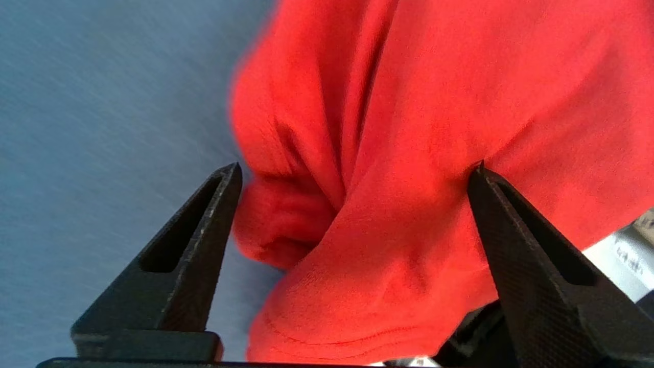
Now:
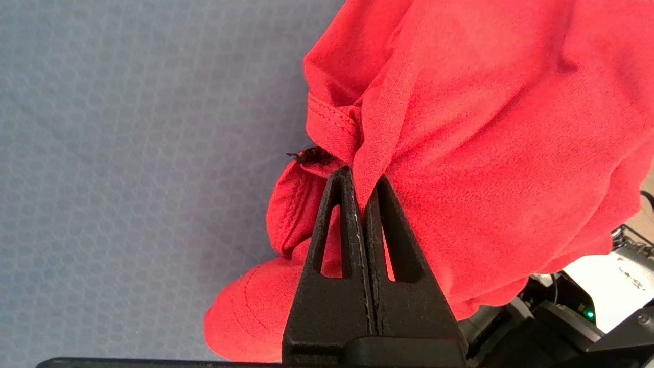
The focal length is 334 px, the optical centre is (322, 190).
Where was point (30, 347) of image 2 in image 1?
out of view
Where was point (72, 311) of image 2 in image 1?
out of view
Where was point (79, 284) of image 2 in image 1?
out of view
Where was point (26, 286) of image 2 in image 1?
out of view
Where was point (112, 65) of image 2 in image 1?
out of view
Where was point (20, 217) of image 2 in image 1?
out of view
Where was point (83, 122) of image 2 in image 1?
out of view
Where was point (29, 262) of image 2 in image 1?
out of view
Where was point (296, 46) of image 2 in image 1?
out of view
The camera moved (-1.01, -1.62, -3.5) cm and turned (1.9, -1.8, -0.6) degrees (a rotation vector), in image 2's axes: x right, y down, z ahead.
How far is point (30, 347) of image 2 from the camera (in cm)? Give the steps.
In image 1: out of view, so can't triangulate
Depth by eye ≈ 17.6 cm
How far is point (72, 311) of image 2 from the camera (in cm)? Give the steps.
In image 1: out of view, so can't triangulate
Depth by eye ≈ 17.6 cm
